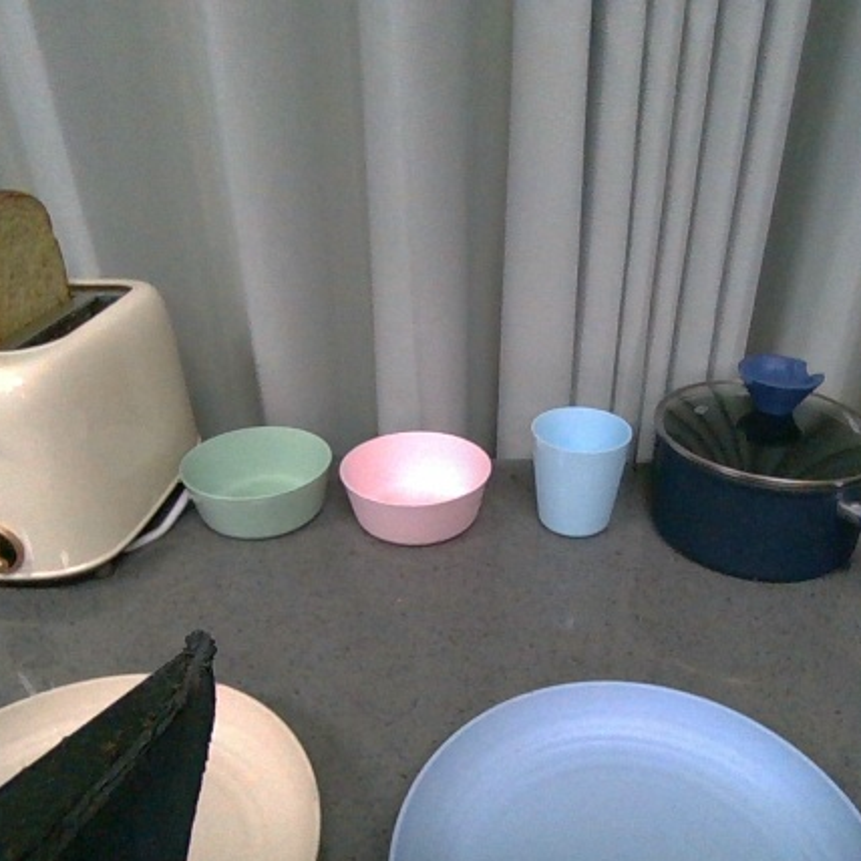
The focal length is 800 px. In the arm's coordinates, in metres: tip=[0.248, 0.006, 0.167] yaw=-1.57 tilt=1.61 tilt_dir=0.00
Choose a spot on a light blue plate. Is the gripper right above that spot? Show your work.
Light blue plate: pixel (642, 843)
Going straight down, the gripper lands: below the image
Error right in the image ≈ 0.067 m
Error up in the image ≈ 0.185 m
Image right, in the arm's axes = (cos(yaw), sin(yaw)) = (cos(-1.57), sin(-1.57)) = (0.001, -1.000)
Image up, in the arm's axes = (-sin(yaw), cos(yaw)) = (1.000, 0.001)
Move = error right × image right + error up × image up = 0.067 × (0.001, -1.000) + 0.185 × (1.000, 0.001) = (0.185, -0.067) m
Target = tip + move = (0.248, 0.006) + (0.185, -0.067) = (0.433, -0.061) m
Length of the move = √(0.185² + (-0.067)²) = 0.197 m
Lined up (within 0.02 m)? 0.197 ≥ 0.02, so no
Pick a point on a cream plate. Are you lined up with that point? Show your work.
Cream plate: pixel (264, 795)
Going straight down, the gripper lands: below the image
Error right in the image ≈ -0.118 m
Error up in the image ≈ 0.200 m
Image right, in the arm's axes = (cos(yaw), sin(yaw)) = (cos(-1.57), sin(-1.57)) = (0.001, -1.000)
Image up, in the arm's axes = (-sin(yaw), cos(yaw)) = (1.000, 0.001)
Move = error right × image right + error up × image up = -0.118 × (0.001, -1.000) + 0.200 × (1.000, 0.001) = (0.200, 0.118) m
Target = tip + move = (0.248, 0.006) + (0.200, 0.118) = (0.448, 0.124) m
Length of the move = √(0.200² + 0.118²) = 0.232 m
Lined up (within 0.02 m)? 0.232 ≥ 0.02, so no
